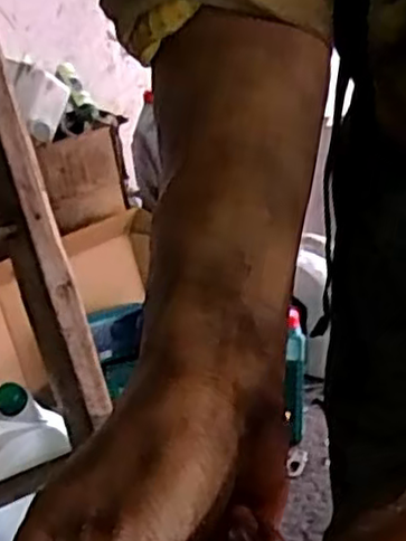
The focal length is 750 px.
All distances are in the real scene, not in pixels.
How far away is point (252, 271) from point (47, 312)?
725mm

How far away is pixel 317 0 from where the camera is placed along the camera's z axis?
1.204 feet

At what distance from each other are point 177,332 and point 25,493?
81.6cm

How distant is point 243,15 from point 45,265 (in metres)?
0.661

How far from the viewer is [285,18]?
348 millimetres

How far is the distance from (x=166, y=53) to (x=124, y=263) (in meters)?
1.211

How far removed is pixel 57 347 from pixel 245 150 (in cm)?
72.8

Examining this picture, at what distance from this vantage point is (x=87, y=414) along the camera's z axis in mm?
986

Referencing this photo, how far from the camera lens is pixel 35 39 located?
5.391 ft

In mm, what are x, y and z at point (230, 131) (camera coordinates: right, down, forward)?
(10, -54, 308)

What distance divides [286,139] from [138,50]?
93 millimetres

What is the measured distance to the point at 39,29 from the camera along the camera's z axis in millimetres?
1642

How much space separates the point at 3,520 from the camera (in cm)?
101.9

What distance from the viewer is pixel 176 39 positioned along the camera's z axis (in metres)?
0.356

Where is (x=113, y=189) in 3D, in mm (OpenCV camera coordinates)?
(-179, -157, 1484)

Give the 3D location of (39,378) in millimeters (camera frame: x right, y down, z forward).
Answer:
(-303, 200, 1351)

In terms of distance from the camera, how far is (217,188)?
28.9cm

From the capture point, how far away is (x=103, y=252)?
1528 mm
